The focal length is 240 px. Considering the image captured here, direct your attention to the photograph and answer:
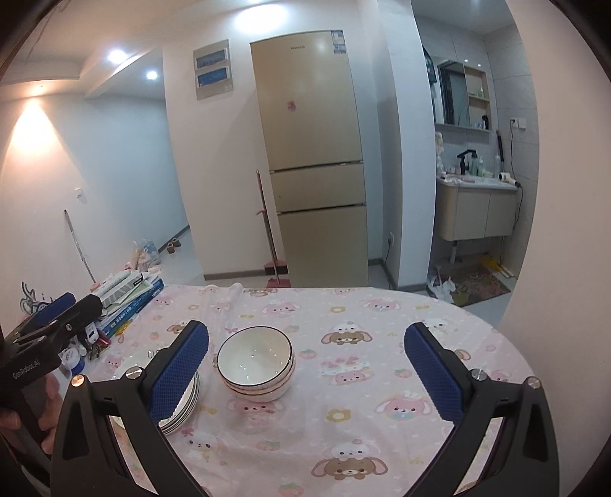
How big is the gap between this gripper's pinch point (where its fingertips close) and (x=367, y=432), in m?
0.266

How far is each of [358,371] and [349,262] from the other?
1.117 meters

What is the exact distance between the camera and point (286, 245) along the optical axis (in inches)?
56.02

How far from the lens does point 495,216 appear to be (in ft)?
4.270

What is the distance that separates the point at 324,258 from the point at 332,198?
379 mm

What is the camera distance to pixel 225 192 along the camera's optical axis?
176.9cm

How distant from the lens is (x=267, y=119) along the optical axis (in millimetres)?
1097

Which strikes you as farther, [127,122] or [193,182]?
[127,122]

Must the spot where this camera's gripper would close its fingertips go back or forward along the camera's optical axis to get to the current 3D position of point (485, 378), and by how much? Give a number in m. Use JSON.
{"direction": "back", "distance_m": 0.074}

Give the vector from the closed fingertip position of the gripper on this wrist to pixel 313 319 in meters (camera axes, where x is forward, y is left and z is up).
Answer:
(0.375, -0.020, -0.104)

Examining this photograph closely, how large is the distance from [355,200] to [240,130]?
103.3 cm

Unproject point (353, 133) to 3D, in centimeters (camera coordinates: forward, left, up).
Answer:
(111.0, -26.1, 64.5)

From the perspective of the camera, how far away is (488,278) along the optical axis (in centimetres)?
157.2

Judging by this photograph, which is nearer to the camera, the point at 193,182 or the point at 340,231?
the point at 340,231

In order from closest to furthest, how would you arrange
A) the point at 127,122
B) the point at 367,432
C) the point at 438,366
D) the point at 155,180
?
the point at 438,366 < the point at 367,432 < the point at 127,122 < the point at 155,180

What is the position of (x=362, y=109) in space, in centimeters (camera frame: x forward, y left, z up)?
(146.6, -43.4, 108.5)

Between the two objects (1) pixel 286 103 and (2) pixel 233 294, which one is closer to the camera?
(2) pixel 233 294

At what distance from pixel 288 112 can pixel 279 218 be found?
1.988ft

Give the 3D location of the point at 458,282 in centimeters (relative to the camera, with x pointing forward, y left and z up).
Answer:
(160.5, -125.0, -22.1)

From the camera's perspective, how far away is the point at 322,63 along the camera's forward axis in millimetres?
934

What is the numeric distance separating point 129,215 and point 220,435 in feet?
10.114

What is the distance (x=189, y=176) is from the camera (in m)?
1.719

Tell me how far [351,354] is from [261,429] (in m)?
0.210

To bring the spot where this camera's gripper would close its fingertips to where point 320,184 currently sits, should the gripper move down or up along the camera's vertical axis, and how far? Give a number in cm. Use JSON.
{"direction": "up", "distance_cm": 42.7}

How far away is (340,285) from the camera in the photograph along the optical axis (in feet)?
5.048

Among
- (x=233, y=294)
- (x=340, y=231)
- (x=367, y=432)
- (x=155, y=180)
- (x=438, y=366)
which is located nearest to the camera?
(x=438, y=366)

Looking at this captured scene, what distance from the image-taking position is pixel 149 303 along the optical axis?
597 millimetres
